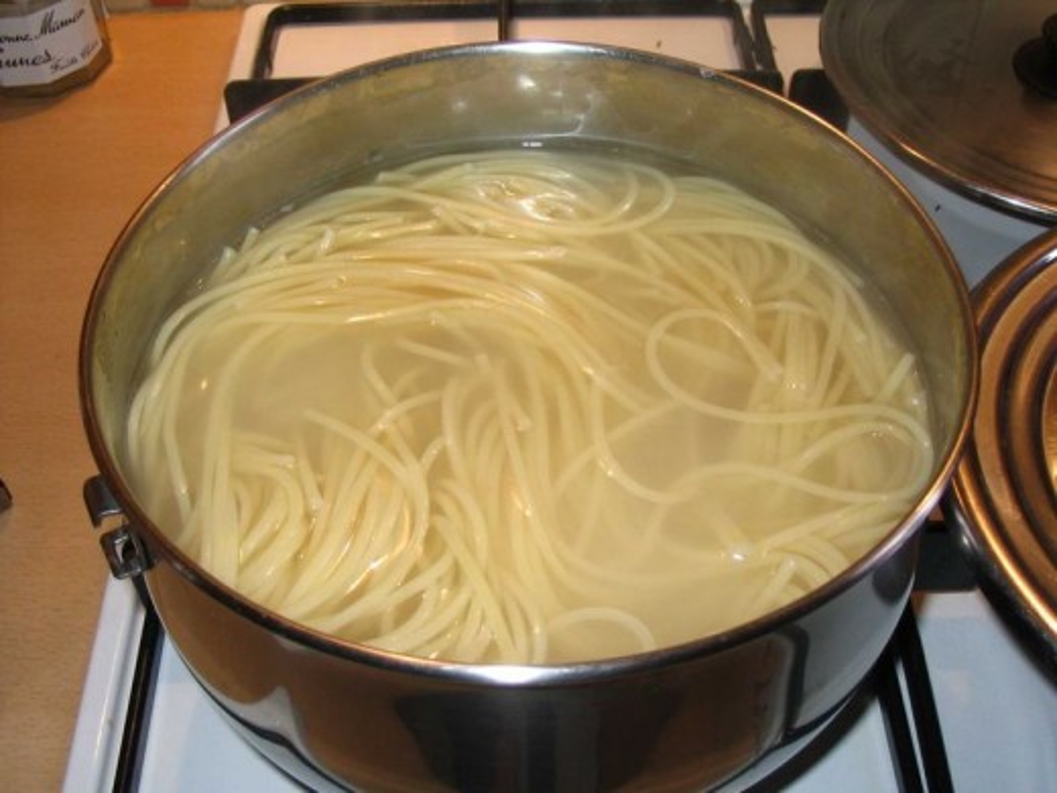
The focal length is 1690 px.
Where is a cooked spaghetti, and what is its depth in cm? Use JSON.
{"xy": [531, 413], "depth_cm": 55.7}
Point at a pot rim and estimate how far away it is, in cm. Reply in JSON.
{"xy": [517, 669], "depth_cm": 39.2}
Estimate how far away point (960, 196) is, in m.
0.59
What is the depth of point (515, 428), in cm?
55.3
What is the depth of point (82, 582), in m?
0.60
